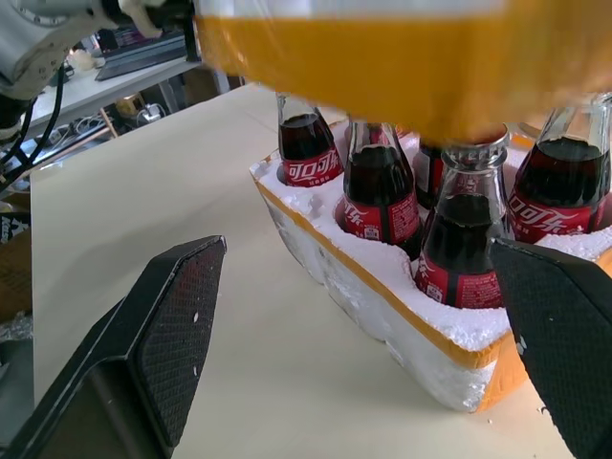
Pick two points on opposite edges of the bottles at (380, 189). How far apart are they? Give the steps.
Physical size: about 4.5 cm
Endpoints: (344, 187), (413, 191)
Size in the image = sqrt((413 - 344)^2 + (191 - 187)^2) = 69 px
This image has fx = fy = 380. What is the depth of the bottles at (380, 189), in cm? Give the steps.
Distance = focal length * physical size / size in the image = 380 * 4.5 / 69 = 24.8 cm
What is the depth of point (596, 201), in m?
0.208
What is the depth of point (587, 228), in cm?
21.4
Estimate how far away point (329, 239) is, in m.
0.255
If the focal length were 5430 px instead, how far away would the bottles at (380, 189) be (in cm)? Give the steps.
Distance = focal length * physical size / size in the image = 5430 * 4.5 / 69 = 354.1 cm
